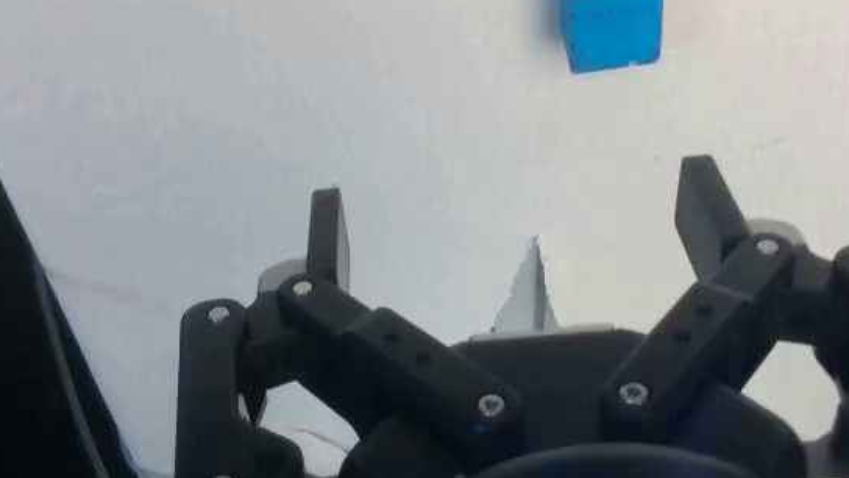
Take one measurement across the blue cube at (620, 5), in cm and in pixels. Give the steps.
True span ~ 5.4 cm
Edge pixels: (561, 13), (661, 0)
Apparent span = sqrt((661 - 561)**2 + (13 - 0)**2) = 101 px
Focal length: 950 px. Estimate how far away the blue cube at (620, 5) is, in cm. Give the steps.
Depth = focal length * true span / apparent span = 950 * 5.4 / 101 = 50.8 cm
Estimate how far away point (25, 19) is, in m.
0.579
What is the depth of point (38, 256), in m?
0.724
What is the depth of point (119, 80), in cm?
60.9
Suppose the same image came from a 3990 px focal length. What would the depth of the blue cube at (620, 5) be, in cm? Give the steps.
Depth = focal length * true span / apparent span = 3990 * 5.4 / 101 = 213.3 cm
